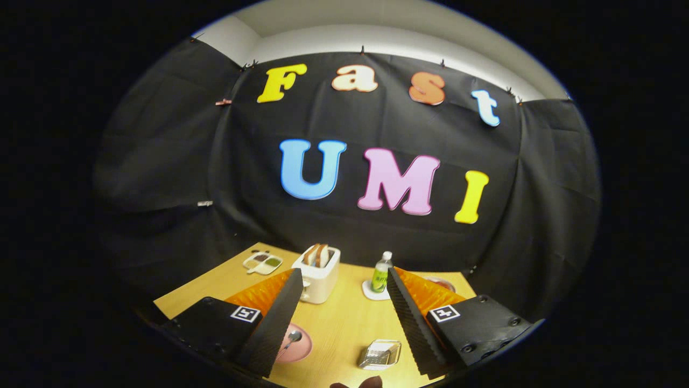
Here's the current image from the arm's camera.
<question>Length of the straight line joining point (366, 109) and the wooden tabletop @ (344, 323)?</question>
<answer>38.3 in</answer>
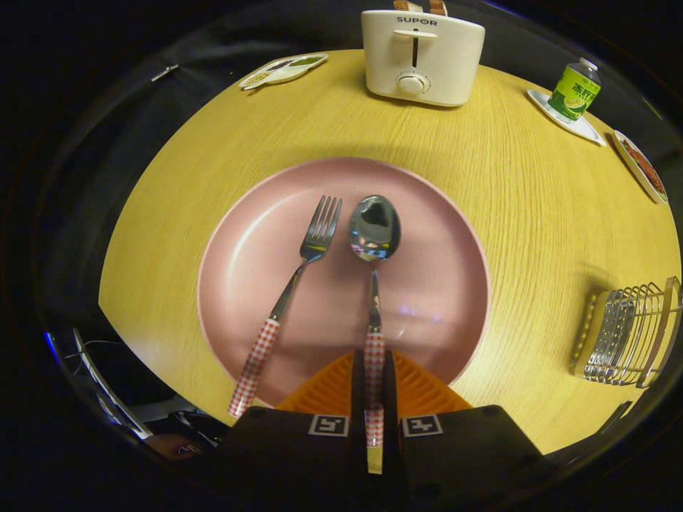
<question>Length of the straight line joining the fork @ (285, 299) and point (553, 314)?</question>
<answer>8.6 in</answer>
